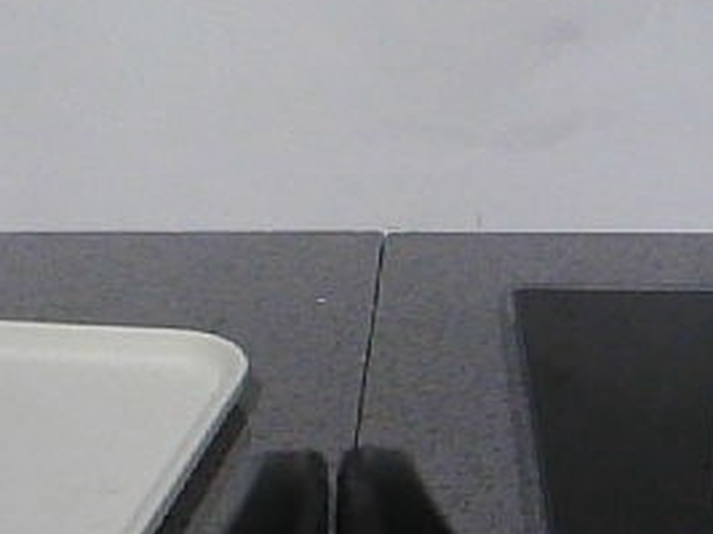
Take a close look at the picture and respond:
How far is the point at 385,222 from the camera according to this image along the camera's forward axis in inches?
27.65

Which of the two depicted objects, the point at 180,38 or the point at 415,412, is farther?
the point at 180,38

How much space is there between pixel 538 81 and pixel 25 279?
27.3 cm

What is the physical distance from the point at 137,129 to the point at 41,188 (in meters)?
0.062

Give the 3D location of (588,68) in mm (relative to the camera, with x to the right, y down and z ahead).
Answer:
(117, -101, 669)

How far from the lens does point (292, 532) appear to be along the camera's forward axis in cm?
9.9

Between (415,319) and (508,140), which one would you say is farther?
(508,140)

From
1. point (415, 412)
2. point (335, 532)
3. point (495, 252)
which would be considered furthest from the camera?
point (495, 252)

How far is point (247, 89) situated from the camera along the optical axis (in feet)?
2.232

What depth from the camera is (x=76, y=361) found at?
52.9cm

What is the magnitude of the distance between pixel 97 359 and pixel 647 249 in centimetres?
28.9

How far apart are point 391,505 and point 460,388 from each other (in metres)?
0.409

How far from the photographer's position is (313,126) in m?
0.686

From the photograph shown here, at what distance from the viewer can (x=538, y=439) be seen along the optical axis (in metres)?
0.456

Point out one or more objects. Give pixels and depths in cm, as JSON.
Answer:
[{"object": "tray", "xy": [73, 423], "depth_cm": 47.8}]

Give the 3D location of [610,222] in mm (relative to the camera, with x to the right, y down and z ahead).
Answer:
(132, -23, 697)

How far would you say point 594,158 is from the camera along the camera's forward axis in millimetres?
685

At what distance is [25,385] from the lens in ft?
1.667
